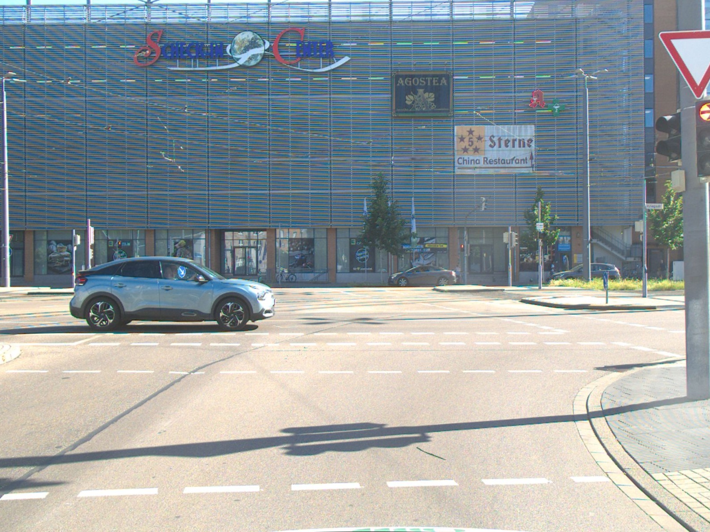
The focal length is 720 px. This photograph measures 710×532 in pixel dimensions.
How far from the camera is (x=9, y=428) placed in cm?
657

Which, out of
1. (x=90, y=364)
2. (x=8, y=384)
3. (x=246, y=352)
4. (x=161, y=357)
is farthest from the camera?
(x=246, y=352)

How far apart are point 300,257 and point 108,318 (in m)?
48.2

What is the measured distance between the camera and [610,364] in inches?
437

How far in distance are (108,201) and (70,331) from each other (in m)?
51.1

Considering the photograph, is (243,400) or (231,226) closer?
(243,400)

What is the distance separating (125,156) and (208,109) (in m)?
8.26

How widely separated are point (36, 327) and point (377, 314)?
8.83 metres

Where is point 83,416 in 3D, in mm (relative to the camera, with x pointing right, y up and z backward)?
(-2634, -1390, -7032)

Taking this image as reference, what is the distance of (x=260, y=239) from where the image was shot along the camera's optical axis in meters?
65.6

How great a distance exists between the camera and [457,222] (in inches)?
2449

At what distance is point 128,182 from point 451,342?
5503cm

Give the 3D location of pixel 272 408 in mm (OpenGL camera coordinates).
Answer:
(-873, -1438, -7610)

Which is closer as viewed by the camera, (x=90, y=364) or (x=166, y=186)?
(x=90, y=364)

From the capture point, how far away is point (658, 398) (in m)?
8.10

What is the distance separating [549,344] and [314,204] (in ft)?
166

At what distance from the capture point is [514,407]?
25.3 ft

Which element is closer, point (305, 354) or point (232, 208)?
point (305, 354)

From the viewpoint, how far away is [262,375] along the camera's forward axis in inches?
384

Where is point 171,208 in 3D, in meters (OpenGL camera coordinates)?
(-16.12, 4.84, -63.45)

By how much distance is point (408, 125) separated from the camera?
2456 inches

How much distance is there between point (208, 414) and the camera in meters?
7.26

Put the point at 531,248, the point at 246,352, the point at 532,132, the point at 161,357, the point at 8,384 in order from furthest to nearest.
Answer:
the point at 532,132
the point at 531,248
the point at 246,352
the point at 161,357
the point at 8,384
